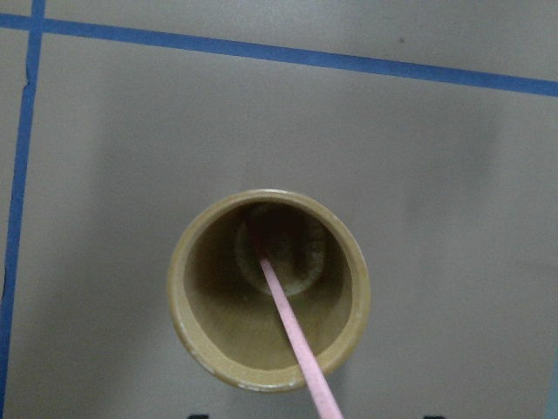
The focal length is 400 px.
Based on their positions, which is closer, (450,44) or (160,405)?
(450,44)

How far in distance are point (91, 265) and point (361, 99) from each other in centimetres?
23.0

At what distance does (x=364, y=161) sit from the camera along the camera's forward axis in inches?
11.25

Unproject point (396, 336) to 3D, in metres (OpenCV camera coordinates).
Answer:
(0.084, 0.093, 0.291)

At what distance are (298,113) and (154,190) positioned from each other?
0.118m

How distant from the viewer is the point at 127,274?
0.976 ft

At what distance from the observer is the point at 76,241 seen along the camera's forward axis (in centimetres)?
29.8

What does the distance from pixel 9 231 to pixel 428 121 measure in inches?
12.44

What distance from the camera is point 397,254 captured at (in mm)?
288

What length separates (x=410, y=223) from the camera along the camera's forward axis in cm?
28.7

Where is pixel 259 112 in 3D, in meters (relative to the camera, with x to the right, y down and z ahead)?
(-0.015, -0.068, 0.287)

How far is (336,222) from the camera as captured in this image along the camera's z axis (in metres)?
0.160

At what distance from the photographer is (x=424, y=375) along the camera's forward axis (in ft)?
0.958

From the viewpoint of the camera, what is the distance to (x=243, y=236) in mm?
286

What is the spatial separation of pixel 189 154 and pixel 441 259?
0.195 m

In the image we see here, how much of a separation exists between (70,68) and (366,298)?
265 millimetres

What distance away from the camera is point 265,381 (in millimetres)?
164

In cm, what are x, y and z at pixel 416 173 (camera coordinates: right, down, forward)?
(9.6, -2.5, 28.5)

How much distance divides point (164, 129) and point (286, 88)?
0.092m
